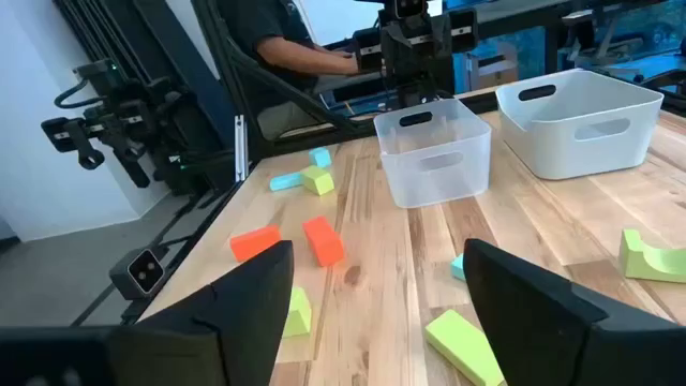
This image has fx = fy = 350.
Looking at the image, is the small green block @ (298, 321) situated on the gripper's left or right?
Left!
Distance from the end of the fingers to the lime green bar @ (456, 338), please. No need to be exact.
It measures 19cm.
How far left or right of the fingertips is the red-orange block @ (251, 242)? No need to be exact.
14cm left.
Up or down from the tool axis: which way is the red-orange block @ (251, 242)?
Move the gripper down.
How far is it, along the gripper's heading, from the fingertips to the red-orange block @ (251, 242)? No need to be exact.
About 29cm, forward only.
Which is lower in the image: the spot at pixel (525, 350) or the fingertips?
In the image, the spot at pixel (525, 350) appears lower than the fingertips.
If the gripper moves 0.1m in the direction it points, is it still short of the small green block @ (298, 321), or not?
Yep.
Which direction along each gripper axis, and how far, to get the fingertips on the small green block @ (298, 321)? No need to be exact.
Shift 6cm left, 16cm down and 16cm forward.
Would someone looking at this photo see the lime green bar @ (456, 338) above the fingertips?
Nope.
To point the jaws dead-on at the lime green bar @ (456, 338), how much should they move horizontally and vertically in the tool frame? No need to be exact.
It's 7cm right and 14cm down.
